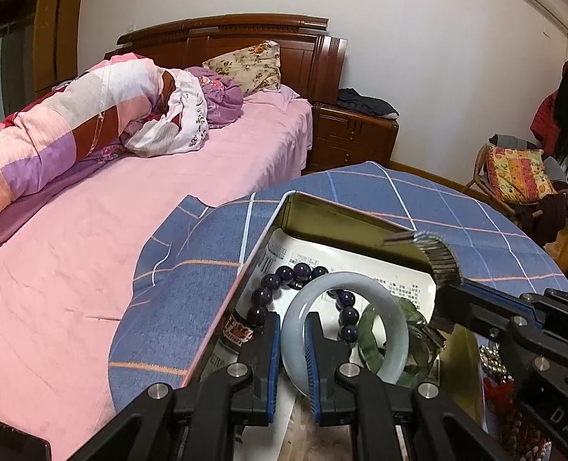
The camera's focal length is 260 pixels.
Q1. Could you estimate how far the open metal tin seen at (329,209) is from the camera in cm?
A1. 20.4 centimeters

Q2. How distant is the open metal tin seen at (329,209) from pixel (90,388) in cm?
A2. 34.3 centimeters

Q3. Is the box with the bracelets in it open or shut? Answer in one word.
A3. Open

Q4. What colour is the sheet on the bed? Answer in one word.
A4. Pink

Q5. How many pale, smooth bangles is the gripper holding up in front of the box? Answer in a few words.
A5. One bangle

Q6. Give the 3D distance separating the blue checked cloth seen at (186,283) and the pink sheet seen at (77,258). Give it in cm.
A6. 35.5 centimeters

